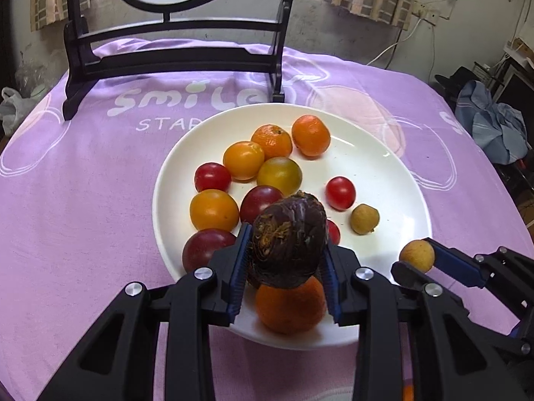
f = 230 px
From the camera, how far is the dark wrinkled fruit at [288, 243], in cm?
The dark wrinkled fruit at [288, 243] appears at a camera distance of 8.8 centimeters.
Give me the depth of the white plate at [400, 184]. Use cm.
The camera sees the white plate at [400, 184] at a depth of 23.6 centimeters.
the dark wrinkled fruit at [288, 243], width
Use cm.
The true width of the dark wrinkled fruit at [288, 243] is 3.4 centimeters.
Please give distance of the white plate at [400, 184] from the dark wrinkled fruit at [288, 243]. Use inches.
The real-world distance between the white plate at [400, 184] and the dark wrinkled fruit at [288, 243] is approximately 7.7 inches.
